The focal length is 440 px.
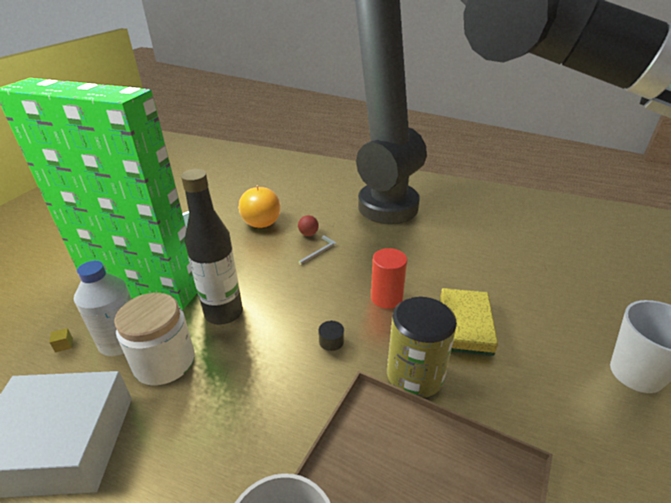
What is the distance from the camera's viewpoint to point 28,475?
1.407 feet

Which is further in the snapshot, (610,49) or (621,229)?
(621,229)

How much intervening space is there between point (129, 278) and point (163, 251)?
0.106 m

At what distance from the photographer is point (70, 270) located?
75.4 cm

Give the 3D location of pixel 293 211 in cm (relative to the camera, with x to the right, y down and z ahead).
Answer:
(-8.8, -8.3, 90.6)

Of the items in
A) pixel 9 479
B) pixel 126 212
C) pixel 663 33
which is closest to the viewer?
pixel 9 479

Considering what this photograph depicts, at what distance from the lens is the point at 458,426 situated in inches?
20.10

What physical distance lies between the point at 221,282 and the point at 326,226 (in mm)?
305

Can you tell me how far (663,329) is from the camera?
0.559 meters

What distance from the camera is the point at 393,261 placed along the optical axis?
639mm

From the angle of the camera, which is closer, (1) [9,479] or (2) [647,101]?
(1) [9,479]

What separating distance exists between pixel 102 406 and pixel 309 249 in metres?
0.420

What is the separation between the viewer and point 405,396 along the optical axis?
54.0 centimetres

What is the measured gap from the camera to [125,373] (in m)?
0.578

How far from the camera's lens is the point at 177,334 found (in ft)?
1.759

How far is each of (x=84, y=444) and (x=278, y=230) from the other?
49.4 cm

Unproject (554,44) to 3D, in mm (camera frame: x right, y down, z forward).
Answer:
(249, -234, 495)
